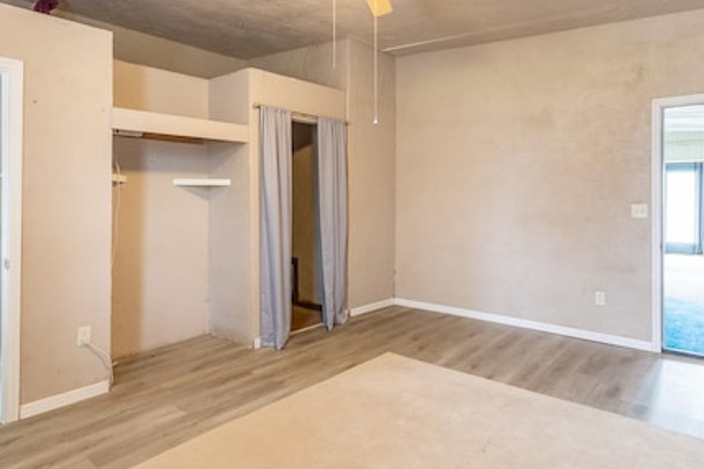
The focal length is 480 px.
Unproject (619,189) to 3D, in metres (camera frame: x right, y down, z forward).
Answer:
(2.36, -0.41, 4.17)

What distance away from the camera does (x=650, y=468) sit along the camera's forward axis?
95.0 inches

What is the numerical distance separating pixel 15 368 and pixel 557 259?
14.0 ft

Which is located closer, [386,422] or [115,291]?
[386,422]

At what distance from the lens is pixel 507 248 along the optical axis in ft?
15.9

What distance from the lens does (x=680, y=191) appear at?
10134 millimetres

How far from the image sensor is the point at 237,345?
14.0 feet

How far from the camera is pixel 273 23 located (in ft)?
13.8

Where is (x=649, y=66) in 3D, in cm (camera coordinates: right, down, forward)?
(253, -144, 394)

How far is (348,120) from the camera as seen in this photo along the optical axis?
16.1ft

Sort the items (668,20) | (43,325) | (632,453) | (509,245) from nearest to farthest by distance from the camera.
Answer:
(632,453) → (43,325) → (668,20) → (509,245)

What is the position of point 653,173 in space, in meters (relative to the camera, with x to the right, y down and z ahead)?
(2.55, -0.53, 3.97)

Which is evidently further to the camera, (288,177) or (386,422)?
(288,177)

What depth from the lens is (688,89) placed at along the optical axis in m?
3.79

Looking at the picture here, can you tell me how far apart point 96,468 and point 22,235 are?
1404mm

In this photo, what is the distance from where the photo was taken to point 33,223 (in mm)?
2935

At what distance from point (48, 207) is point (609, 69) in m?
4.51

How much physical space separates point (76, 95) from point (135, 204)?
1.15 meters

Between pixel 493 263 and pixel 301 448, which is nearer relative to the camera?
pixel 301 448

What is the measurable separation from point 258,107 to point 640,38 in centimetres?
333

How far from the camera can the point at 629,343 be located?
13.8ft

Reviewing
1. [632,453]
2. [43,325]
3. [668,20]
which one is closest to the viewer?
[632,453]

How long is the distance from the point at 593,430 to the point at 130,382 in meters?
3.01
